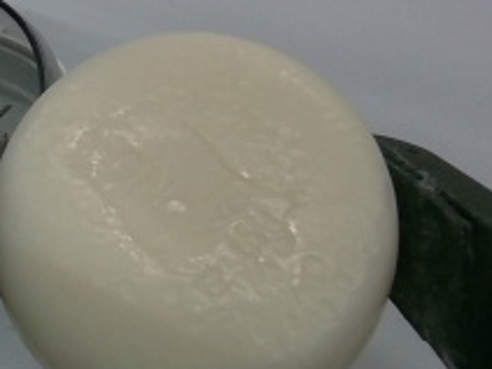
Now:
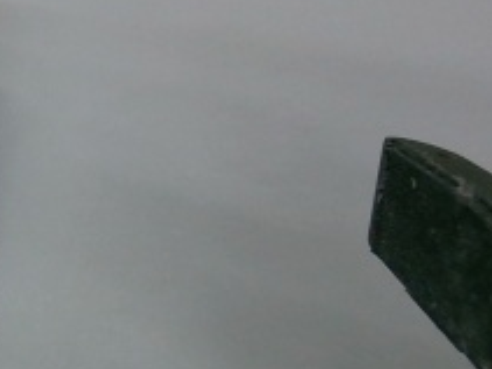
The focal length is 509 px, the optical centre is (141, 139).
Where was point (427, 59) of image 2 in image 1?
out of view
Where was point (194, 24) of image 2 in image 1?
[331, 77]
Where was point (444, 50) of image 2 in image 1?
out of view
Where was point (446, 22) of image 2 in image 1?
out of view
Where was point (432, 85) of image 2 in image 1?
out of view
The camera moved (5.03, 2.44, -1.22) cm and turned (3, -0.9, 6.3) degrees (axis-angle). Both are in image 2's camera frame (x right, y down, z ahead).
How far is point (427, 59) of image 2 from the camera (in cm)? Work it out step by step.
Same point in image 1: out of view, so can't triangulate
Depth: about 17.2 cm
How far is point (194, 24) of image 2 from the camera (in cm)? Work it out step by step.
Same point in image 1: (331, 77)
Lens distortion: small
Corrected for the turn = (331, 77) rotated by (-3, 0.9, -6.3) degrees = (332, 83)
Parallax in x = 332 - 194 = 138 px
Pixels from centre = 332 - 141 = 191 px
Depth = (focal length * move right - pixels from centre * move ahead) / parallax = (509 * 5.03 - 191 * (-1.22)) / 138 = (2560.27 - (-233.02)) / 138 = 2793.29 / 138 = 20.2 cm
